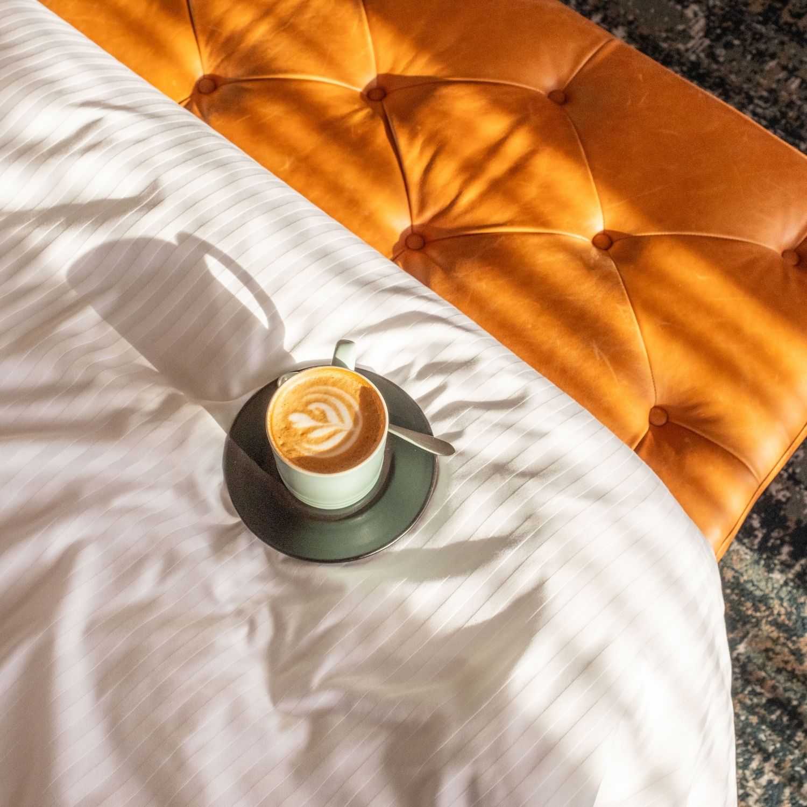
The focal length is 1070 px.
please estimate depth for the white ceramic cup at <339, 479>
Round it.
72 cm
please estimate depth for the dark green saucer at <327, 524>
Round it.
76 cm
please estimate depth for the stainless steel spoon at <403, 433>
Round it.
75 cm
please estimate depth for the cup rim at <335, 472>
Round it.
71 cm
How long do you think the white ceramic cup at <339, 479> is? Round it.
12 cm
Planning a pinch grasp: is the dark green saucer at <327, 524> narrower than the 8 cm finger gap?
Nope
